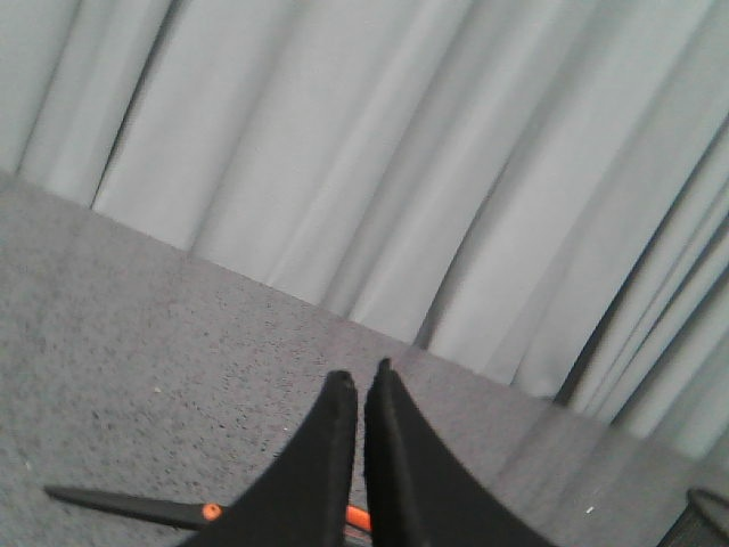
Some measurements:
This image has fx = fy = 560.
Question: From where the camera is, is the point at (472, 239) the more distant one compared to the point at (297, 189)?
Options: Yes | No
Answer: Yes

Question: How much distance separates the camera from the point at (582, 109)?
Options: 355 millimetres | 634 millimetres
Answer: 634 millimetres

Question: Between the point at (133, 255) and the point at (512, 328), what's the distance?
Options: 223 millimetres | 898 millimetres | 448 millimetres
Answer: 448 millimetres

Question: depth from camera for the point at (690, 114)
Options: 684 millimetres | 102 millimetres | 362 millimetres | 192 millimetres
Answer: 684 millimetres

